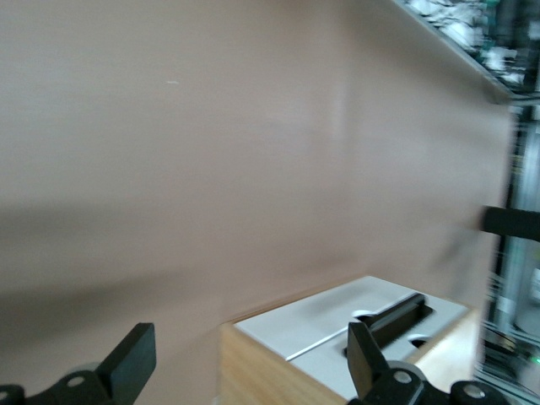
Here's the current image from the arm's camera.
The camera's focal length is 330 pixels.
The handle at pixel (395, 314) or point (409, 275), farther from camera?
point (409, 275)
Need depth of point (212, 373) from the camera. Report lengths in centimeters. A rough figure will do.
approx. 43 cm
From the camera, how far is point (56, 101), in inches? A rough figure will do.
approx. 11 in
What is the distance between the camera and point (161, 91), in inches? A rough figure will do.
approx. 13 in
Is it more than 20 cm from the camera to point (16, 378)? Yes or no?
yes
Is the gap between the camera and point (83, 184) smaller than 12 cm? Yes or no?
no
